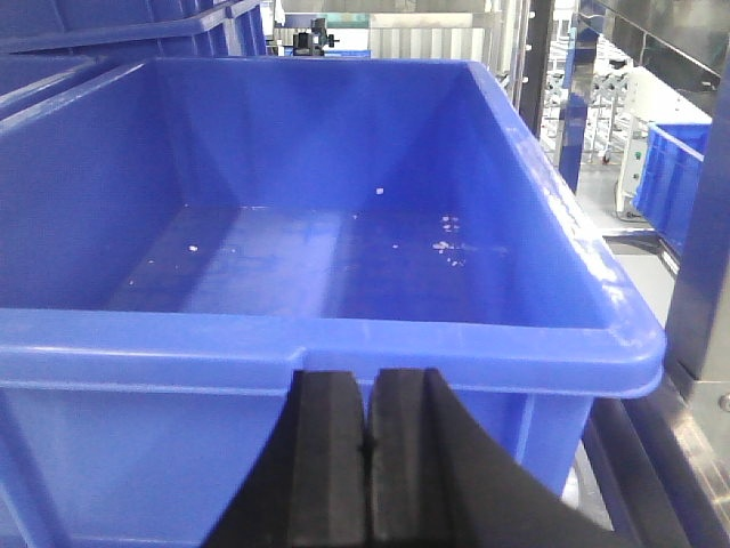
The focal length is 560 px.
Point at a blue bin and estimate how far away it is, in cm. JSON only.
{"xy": [675, 147], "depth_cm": 94.1}
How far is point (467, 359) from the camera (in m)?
0.176
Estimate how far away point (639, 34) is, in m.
0.695
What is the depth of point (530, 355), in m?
0.176
